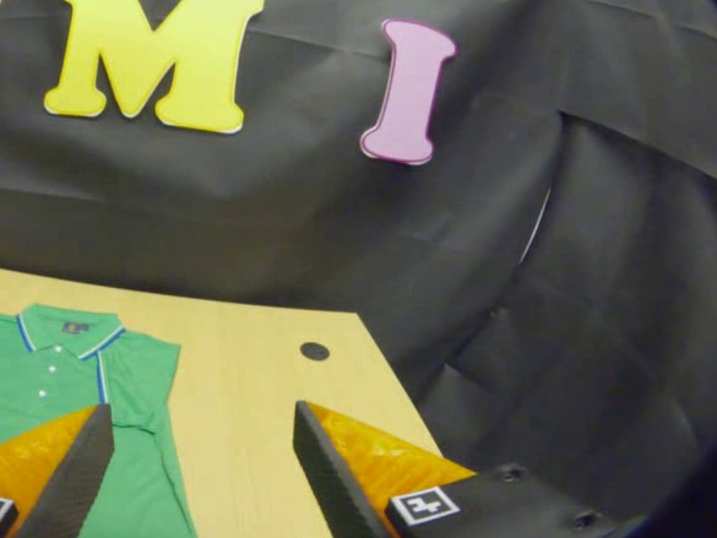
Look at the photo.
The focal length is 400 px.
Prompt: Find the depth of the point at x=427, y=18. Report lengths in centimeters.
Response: 62.8 cm.

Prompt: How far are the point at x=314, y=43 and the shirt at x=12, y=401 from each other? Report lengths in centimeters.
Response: 77.6 cm.

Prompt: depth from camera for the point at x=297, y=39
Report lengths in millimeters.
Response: 568 mm.

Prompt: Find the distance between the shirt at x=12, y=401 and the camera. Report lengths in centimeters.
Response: 31.9 cm.

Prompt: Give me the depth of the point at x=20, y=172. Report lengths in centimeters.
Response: 47.0 cm.

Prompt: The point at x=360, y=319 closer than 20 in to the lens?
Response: No.

